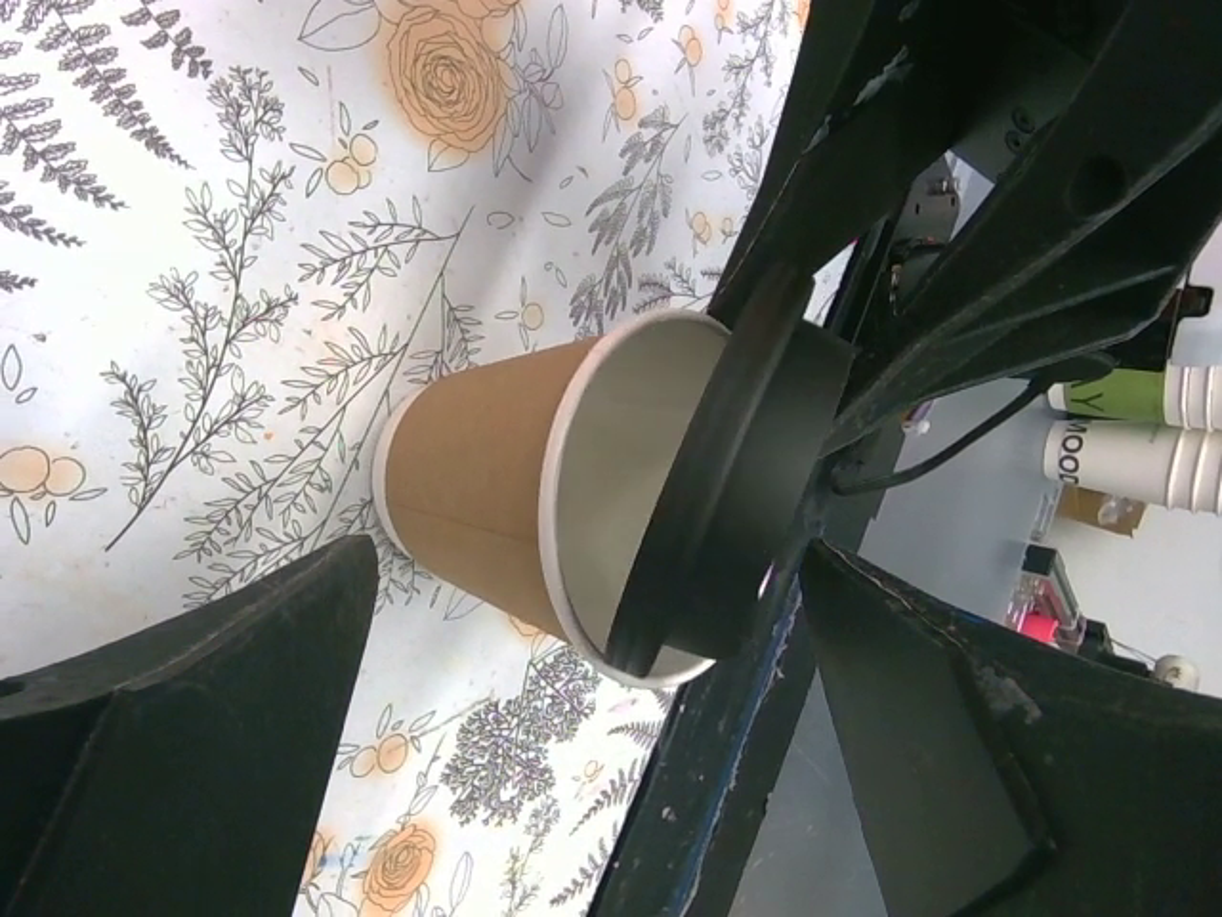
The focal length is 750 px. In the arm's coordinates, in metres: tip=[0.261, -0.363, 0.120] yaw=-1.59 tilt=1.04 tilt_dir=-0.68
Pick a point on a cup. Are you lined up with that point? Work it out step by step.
Cup: at (520, 469)
Where the gripper would land if lowered vertically: (589, 555)
Gap right in the image ≈ -0.006 m
Gap up in the image ≈ 0.016 m
Image right, in the arm's axes = (cos(yaw), sin(yaw)) = (cos(-1.59), sin(-1.59)) = (-0.019, -1.000)
Image up, in the arm's axes = (-sin(yaw), cos(yaw)) = (1.000, -0.019)
Move = gap right × image right + gap up × image up = -0.006 × (-0.019, -1.000) + 0.016 × (1.000, -0.019) = (0.016, 0.006) m
Target = tip + move = (0.261, -0.363) + (0.016, 0.006) = (0.277, -0.357) m
Distance to move = √(0.016² + 0.006²) = 0.017 m
Lined up (within 0.02 m)? 0.017 < 0.02, so yes
